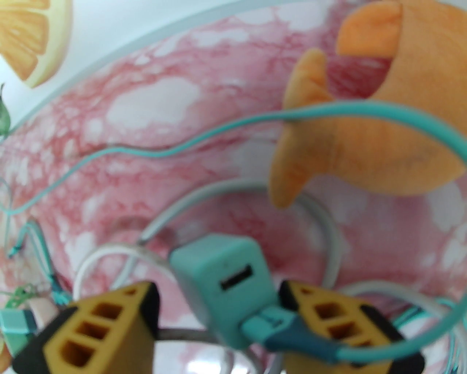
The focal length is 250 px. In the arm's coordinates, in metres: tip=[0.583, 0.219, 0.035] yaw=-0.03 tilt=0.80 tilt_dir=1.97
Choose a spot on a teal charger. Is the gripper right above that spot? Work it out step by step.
Teal charger: at (218, 270)
Spot straight below the gripper: (224, 298)
Error right in the picture: about 0.007 m (measured parallel to the ground, though from here the point appears left of the landing spot)
Error up in the picture: about 0.015 m
Picture right, in the arm's axes = (cos(yaw), sin(yaw)) = (cos(-0.03), sin(-0.03)) = (1.000, -0.030)
Picture up, in the arm's axes = (-sin(yaw), cos(yaw)) = (0.030, 1.000)
Move = error right * picture right + error up * picture up = 0.007 * (1.000, -0.030) + 0.015 * (0.030, 1.000) = (0.007, 0.015) m
Goal = tip + move = (0.583, 0.219) + (0.007, 0.015) = (0.590, 0.234) m
Length of the move = sqrt(0.007^2 + 0.015^2) = 0.017 m
Lined up (within 0.02 m)? 0.017 < 0.02, so yes
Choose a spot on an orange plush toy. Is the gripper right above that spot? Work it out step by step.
Orange plush toy: at (365, 145)
Spot straight below the gripper: (224, 298)
Error right in the picture: about 0.056 m
Error up in the picture: about 0.054 m
Picture right, in the arm's axes = (cos(yaw), sin(yaw)) = (cos(-0.03), sin(-0.03)) = (1.000, -0.030)
Picture up, in the arm's axes = (-sin(yaw), cos(yaw)) = (0.030, 1.000)
Move = error right * picture right + error up * picture up = 0.056 * (1.000, -0.030) + 0.054 * (0.030, 1.000) = (0.058, 0.052) m
Goal = tip + move = (0.583, 0.219) + (0.058, 0.052) = (0.641, 0.271) m
Length of the move = sqrt(0.058^2 + 0.052^2) = 0.078 m
Lined up (within 0.02 m)? 0.078 >= 0.02, so no
